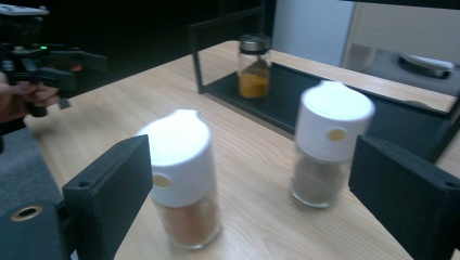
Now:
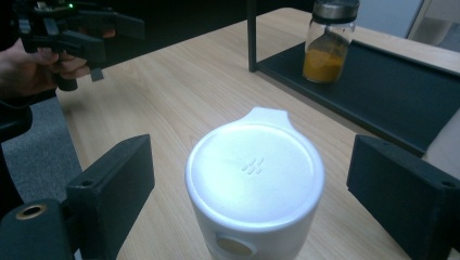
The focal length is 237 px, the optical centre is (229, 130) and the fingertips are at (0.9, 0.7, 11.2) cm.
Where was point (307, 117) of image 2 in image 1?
[242, 125]
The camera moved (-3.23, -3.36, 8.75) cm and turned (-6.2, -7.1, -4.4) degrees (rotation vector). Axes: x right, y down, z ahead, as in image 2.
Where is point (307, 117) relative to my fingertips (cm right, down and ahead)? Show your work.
Match in image 1: (242, 125)
Lens distortion: small
With the camera's turn undone = (242, 125) rotated by (6.2, 7.1, 4.4) degrees = (273, 101)
Shift in x = 273 − 307 = -34 px
Pixels from centre = 273 − 229 = 44 px
Depth = (focal length × move right − pixels from centre × move ahead) / shift = (237 × (-3.23) − 44 × 8.75) / (-34) = (-765.51 − 385) / (-34) = -1150.51 / (-34) = 33.8 cm
Right of the camera = (x − centre x) × depth / focal length = (307 − 229) × 33.8 / 237 = 11.1 cm
Down from the camera = (y − centre y) × depth / focal length = (117 − 130) × 33.8 / 237 = -1.9 cm
From the fingertips = (right, down, depth) − fingertips = (11.1, -1.9, 33.8) − (0.9, 0.7, 11.2) = (10.2, -2.6, 22.6) cm
Is that point where the fingertips would close? no
